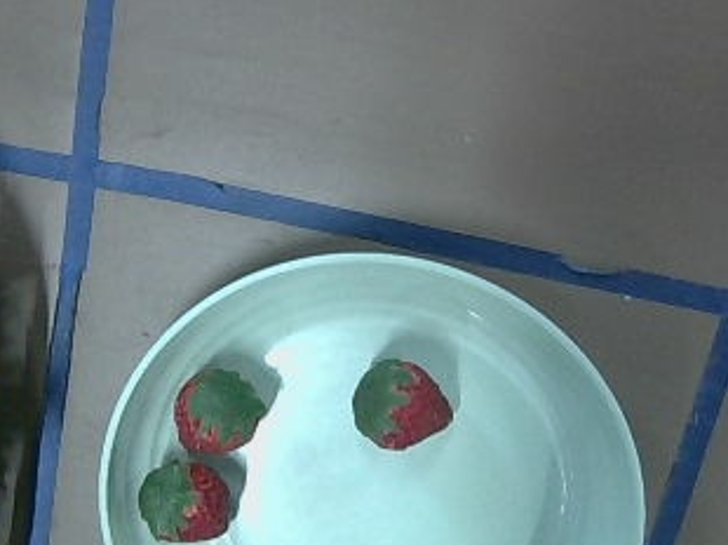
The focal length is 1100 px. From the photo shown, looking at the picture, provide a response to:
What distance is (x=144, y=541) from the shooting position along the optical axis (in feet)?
1.343

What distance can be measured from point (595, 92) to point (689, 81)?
3.1cm

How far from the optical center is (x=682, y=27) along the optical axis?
1.204ft

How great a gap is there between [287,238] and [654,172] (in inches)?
5.08

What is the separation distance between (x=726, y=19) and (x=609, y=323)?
10.8 cm

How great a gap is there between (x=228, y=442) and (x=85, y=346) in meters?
0.072

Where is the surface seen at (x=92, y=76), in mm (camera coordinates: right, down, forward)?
(-96, -69, 389)

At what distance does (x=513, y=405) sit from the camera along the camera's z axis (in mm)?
395

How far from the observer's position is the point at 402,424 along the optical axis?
0.375 meters

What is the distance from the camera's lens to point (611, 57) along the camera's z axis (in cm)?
37.1

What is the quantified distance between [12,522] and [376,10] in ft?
0.808

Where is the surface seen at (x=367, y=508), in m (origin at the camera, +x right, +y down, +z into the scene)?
(0.001, 0.089, 0.412)

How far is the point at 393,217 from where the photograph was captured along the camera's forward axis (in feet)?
1.283

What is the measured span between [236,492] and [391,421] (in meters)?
0.077

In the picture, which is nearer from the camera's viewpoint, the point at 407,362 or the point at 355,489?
the point at 407,362

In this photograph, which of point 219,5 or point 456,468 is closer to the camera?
point 219,5

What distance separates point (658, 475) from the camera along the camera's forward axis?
0.405 metres

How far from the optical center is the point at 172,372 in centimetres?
39.3

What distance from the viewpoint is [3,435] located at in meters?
0.427

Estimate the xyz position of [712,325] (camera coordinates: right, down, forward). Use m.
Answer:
(0.123, 0.019, 0.390)
